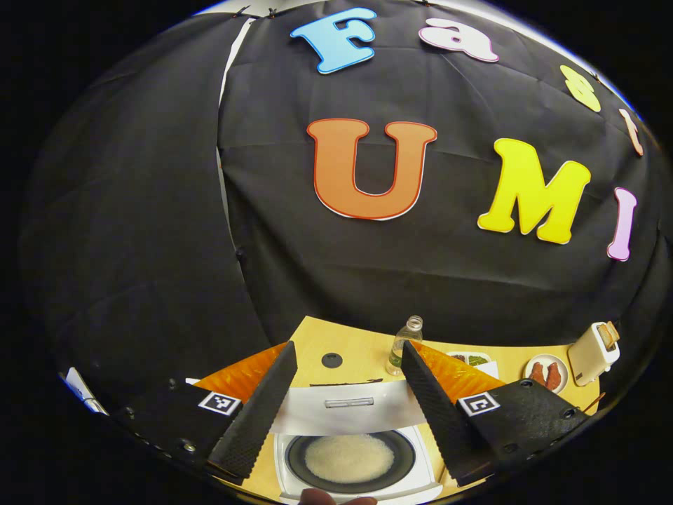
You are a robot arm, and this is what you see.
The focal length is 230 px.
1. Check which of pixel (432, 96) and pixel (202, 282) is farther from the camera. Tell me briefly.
Pixel (202, 282), by depth.
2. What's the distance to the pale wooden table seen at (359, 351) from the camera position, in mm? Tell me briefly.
Close to 519 mm.
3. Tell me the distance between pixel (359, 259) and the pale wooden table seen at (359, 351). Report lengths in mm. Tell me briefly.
Just about 274 mm.
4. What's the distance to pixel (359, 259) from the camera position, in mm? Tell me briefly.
About 587 mm from the camera.
